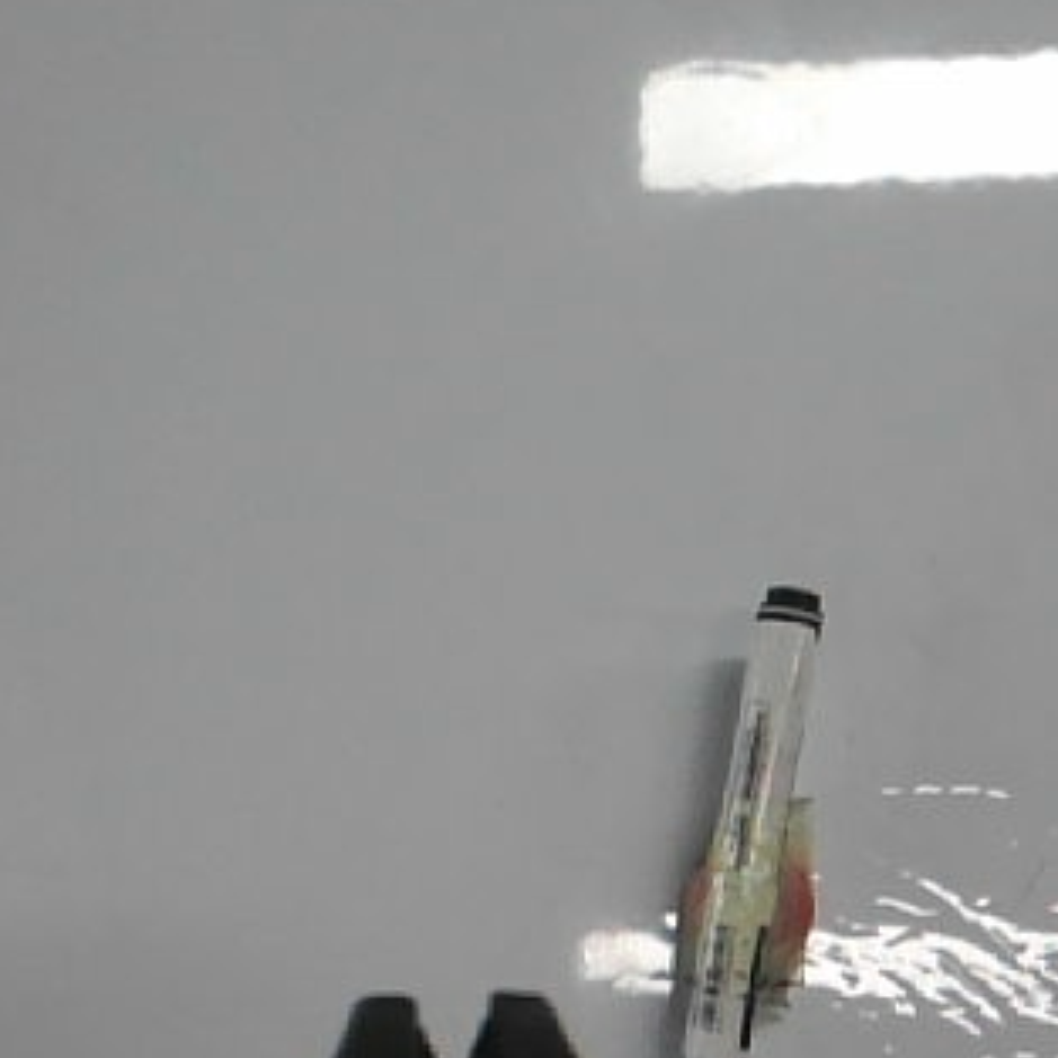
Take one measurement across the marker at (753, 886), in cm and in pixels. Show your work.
True size ~ 2.7 cm
Edge pixels: (698, 872), (809, 900)
Size in pixels = sqrt((809 - 698)**2 + (900 - 872)**2) = 114 px
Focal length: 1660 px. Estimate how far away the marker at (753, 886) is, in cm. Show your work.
Distance from the camera = focal length * true size / size in pixels = 1660 * 2.7 / 114 = 39.3 cm
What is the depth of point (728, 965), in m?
0.380
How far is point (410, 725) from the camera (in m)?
0.414
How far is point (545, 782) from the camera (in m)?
0.410
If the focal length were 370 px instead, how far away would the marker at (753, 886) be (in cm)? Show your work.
Distance from the camera = focal length * true size / size in pixels = 370 * 2.7 / 114 = 8.8 cm
